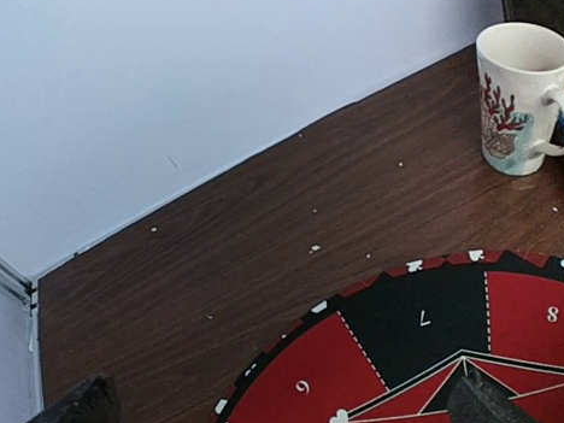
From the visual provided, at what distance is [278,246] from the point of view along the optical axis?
1.386ft

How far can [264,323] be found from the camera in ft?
1.220

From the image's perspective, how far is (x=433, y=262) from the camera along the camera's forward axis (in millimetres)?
356

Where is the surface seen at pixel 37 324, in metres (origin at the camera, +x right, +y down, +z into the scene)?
(-0.320, 0.152, 0.455)

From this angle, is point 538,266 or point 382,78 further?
point 382,78

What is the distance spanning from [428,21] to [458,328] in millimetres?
420

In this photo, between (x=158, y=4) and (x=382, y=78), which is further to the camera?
(x=382, y=78)

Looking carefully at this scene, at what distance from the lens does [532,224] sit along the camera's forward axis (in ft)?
1.136

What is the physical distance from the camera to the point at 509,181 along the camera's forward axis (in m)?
0.383

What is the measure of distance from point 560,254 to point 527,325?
0.270 ft

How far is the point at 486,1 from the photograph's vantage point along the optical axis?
0.514 meters

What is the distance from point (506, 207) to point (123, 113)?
0.432m

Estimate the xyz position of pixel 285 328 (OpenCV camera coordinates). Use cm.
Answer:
(0.3, 10.7, 36.3)

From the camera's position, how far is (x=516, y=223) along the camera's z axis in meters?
0.353

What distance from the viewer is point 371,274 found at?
371 millimetres

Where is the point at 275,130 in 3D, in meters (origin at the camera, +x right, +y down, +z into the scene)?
(-0.009, -0.107, 0.529)

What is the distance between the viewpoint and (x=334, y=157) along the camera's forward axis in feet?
1.574

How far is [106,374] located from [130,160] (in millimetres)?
256

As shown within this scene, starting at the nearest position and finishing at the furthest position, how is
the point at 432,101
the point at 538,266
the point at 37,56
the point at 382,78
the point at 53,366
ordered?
the point at 538,266 < the point at 37,56 < the point at 53,366 < the point at 432,101 < the point at 382,78

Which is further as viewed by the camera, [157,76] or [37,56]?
[157,76]

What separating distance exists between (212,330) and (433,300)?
0.209 meters

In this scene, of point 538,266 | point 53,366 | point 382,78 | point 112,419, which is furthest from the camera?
point 382,78

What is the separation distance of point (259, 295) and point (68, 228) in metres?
0.297
